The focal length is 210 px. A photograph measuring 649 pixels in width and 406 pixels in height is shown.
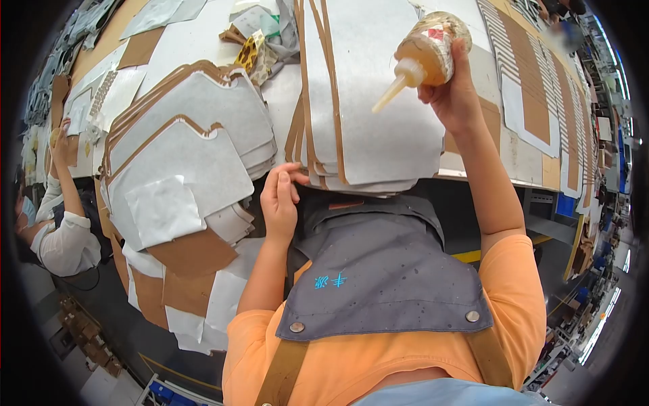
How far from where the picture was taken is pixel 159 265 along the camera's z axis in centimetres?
35.4

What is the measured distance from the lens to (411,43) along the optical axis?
0.148 m

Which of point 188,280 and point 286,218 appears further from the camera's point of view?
point 188,280

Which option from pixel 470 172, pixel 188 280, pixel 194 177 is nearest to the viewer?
pixel 470 172

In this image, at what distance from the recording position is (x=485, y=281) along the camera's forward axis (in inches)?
7.65

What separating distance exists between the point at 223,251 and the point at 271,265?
12.3cm

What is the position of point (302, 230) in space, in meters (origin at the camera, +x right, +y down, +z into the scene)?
(-0.056, 0.069, 0.417)

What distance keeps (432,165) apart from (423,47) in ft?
0.683

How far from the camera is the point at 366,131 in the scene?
11.44 inches

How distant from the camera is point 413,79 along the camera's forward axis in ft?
0.541

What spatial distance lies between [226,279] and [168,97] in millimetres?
375

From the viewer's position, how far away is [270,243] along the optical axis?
1.004ft

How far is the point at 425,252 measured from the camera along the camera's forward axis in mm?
229

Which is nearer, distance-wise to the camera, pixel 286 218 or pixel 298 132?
pixel 286 218

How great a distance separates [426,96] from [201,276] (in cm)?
52.0

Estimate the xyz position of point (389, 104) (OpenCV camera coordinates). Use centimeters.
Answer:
(9.0, -13.9, 28.3)

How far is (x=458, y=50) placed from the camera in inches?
5.58

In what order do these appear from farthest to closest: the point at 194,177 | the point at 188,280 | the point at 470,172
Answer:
the point at 188,280
the point at 194,177
the point at 470,172

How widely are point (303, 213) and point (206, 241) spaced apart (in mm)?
212

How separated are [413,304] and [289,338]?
0.121 meters

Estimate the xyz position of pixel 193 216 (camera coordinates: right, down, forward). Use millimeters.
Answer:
(-225, 32, 288)

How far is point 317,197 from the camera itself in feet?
1.518
